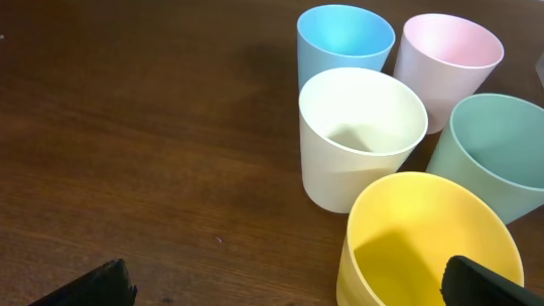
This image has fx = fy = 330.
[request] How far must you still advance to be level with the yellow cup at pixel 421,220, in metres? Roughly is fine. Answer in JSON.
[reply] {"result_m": 0.08}
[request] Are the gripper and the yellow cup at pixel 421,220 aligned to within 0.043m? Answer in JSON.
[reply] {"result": false}
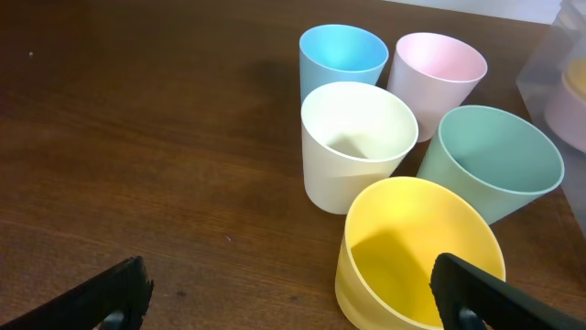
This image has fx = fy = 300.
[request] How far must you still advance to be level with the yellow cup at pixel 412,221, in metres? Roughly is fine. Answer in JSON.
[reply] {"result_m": 0.08}
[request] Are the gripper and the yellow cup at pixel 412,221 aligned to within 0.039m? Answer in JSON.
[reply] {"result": false}
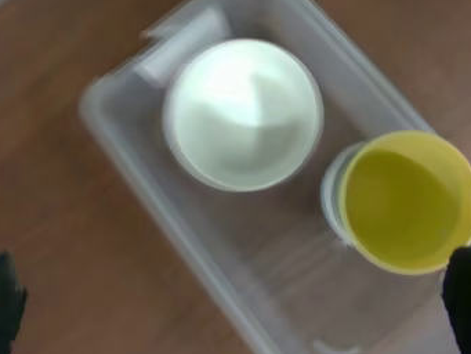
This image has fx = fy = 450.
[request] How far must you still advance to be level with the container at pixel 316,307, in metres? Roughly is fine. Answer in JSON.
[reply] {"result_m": 0.21}
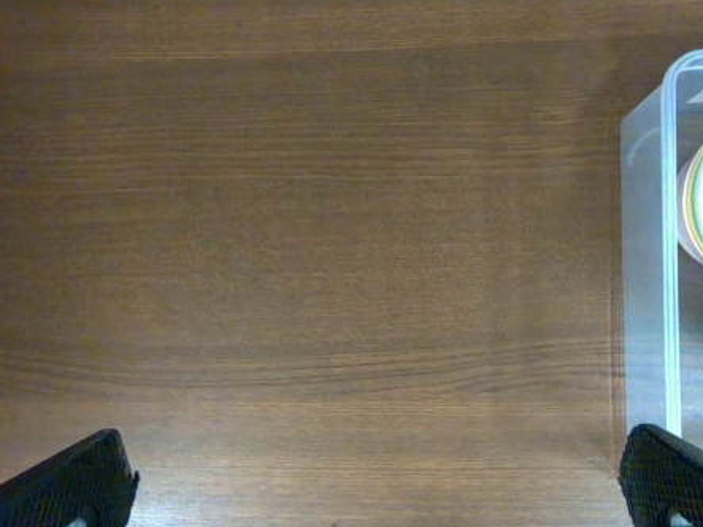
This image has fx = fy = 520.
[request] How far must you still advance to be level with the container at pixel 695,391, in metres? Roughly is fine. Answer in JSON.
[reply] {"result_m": 0.25}
